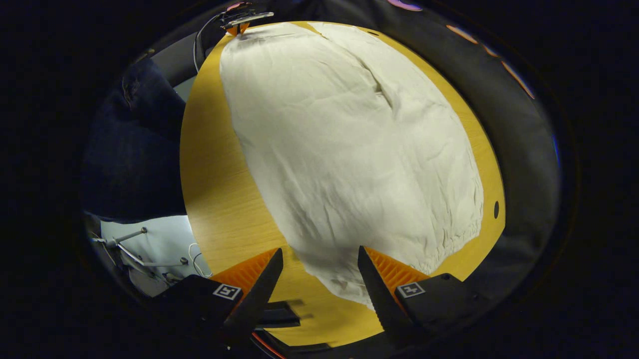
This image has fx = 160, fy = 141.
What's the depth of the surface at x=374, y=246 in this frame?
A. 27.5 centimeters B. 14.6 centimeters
B
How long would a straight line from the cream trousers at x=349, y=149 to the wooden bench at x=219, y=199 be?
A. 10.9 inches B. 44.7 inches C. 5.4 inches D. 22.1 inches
C
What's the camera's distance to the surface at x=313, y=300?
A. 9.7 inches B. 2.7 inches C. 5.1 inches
C
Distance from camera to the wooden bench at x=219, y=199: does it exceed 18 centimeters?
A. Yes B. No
B
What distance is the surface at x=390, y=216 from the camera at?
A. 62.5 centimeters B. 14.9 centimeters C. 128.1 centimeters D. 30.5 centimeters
B
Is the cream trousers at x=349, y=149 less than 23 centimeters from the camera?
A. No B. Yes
B
